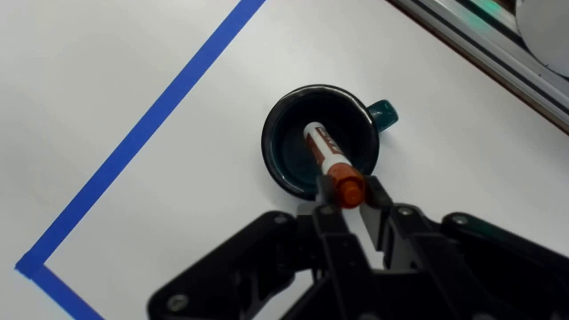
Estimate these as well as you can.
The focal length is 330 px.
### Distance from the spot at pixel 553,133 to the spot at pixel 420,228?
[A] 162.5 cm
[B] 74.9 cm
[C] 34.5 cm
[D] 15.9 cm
C

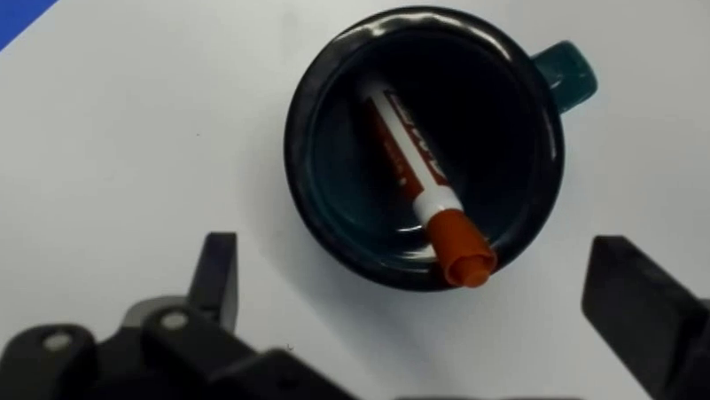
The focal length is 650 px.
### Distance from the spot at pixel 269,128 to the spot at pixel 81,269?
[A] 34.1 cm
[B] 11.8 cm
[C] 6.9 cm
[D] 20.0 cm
B

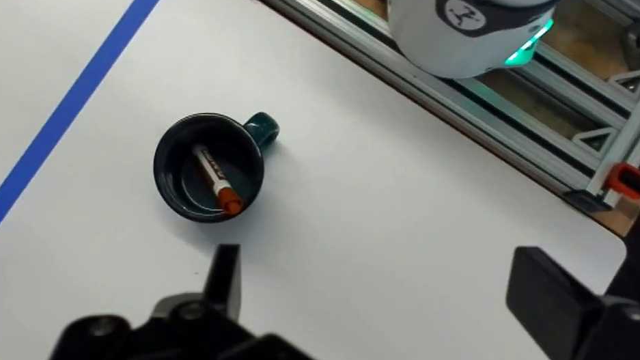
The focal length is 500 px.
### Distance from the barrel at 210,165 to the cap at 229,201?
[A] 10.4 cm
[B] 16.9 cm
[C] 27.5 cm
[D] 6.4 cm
D

